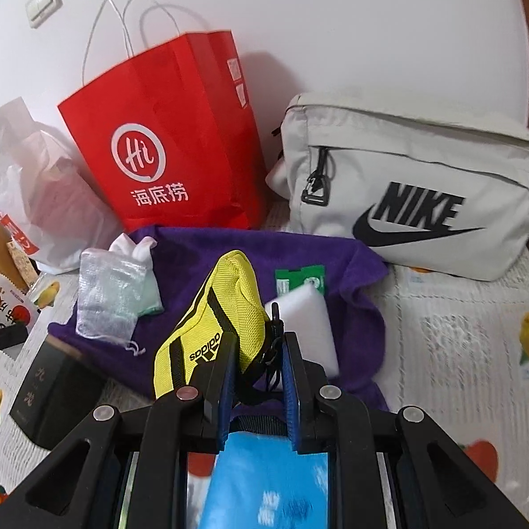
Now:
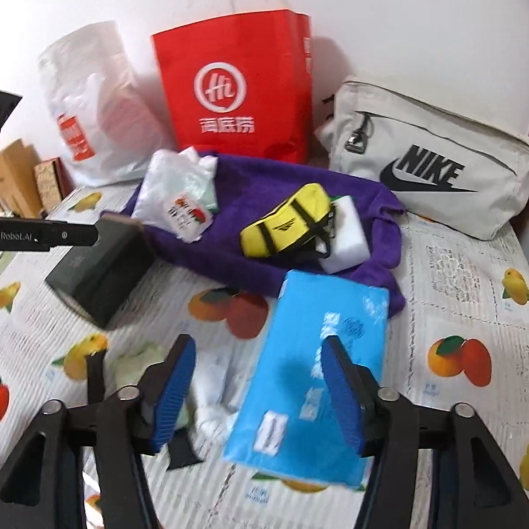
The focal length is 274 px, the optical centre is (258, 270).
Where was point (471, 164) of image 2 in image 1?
[472, 193]
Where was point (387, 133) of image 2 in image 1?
[355, 170]
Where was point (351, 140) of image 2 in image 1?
[308, 187]
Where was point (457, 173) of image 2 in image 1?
[456, 210]
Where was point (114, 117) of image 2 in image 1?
[44, 208]
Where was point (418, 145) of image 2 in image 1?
[399, 182]
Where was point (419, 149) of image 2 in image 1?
[401, 186]
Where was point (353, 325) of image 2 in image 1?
[298, 505]
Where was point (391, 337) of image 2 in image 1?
hidden
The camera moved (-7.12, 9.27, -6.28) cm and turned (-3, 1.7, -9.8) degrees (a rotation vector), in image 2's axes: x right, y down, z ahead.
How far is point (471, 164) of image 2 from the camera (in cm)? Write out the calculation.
In image 1: (472, 193)
Lens distortion: too large to triangulate
Estimated depth ≈ 26.6 cm
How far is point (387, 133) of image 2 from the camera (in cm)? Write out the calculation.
In image 1: (355, 170)
Lens distortion: too large to triangulate
Estimated depth ≈ 31.1 cm
